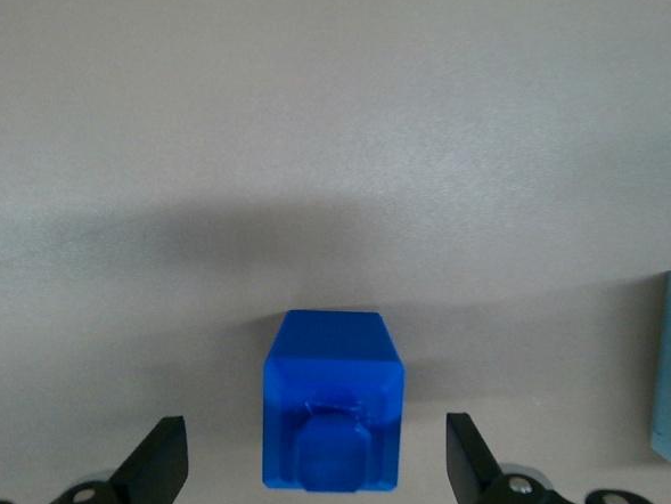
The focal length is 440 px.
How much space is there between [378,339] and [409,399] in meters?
0.06

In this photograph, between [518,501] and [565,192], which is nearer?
[518,501]

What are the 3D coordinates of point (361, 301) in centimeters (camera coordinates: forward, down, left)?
(21.2, 2.4, -1.3)

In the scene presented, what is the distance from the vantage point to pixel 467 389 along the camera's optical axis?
0.705ft

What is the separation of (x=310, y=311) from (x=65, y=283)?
119 millimetres

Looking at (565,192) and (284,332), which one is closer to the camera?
(284,332)

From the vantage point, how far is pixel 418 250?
21.0 centimetres

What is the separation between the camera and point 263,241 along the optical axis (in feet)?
0.69

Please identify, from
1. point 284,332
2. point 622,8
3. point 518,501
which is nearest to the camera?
point 518,501

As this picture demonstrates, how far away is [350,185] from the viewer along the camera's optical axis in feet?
0.68

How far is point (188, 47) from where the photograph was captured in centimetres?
20.4

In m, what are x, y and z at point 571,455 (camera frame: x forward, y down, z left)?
(0.216, 0.104, -0.120)

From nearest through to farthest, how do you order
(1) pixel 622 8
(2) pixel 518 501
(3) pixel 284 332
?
(2) pixel 518 501 → (3) pixel 284 332 → (1) pixel 622 8

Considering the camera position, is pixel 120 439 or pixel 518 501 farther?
pixel 120 439

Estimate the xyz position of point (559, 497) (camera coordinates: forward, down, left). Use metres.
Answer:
(0.096, 0.056, -0.051)

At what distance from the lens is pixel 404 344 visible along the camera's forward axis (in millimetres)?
214

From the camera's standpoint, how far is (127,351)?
0.22 metres

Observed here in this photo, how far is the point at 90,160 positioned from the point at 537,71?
21.3 centimetres

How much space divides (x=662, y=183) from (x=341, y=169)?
0.506ft

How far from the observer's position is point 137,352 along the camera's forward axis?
216mm

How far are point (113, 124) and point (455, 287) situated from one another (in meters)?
0.18

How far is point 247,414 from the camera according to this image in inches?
8.57

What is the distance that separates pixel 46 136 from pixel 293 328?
0.486ft
